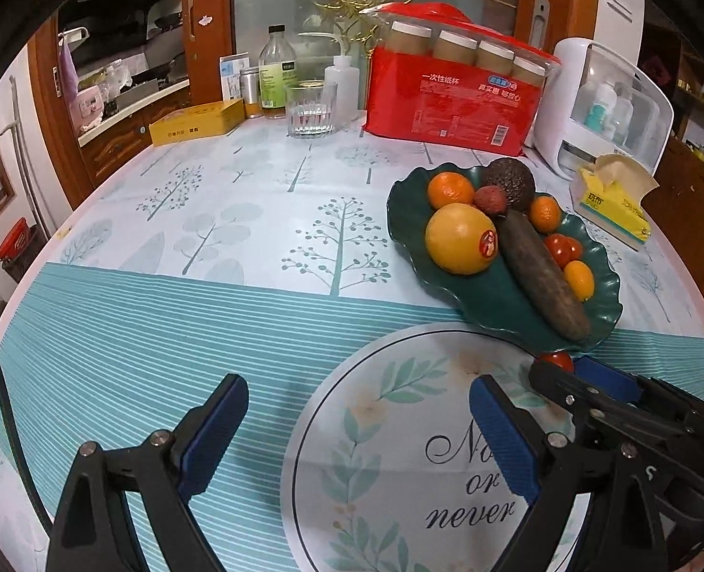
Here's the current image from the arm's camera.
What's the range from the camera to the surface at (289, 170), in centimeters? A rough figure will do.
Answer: Roughly 33 cm.
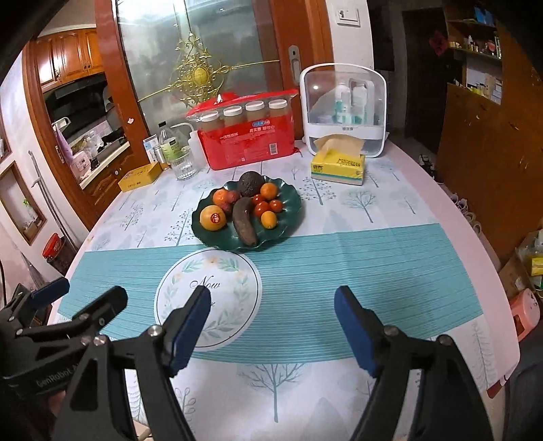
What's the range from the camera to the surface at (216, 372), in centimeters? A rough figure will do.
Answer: Roughly 23 cm.
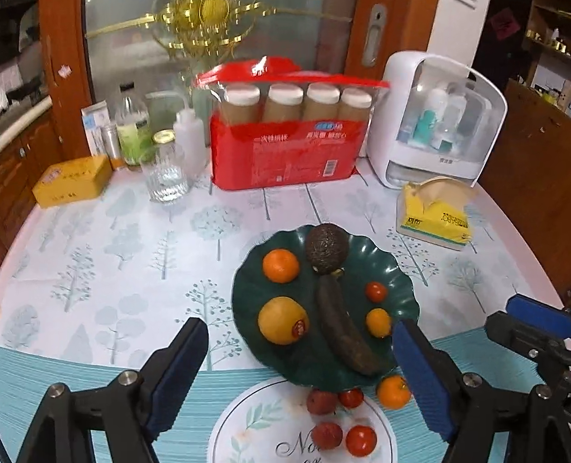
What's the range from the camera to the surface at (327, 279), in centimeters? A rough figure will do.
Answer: Roughly 34 cm.
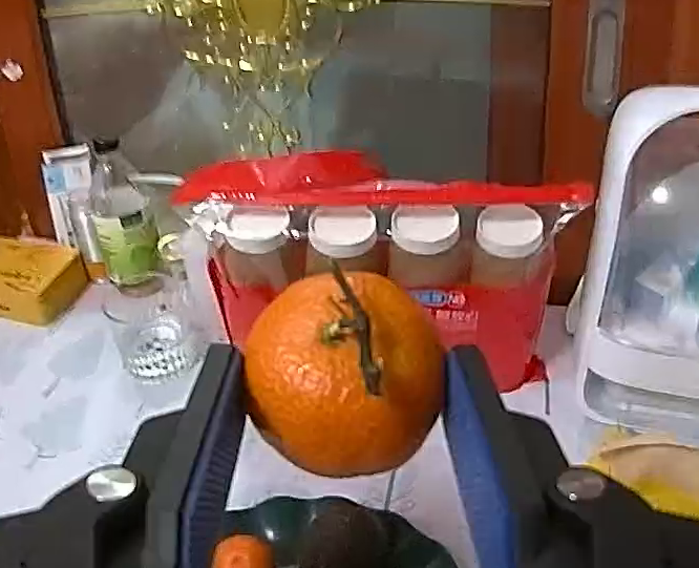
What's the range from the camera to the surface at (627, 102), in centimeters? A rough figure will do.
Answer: Roughly 47 cm.
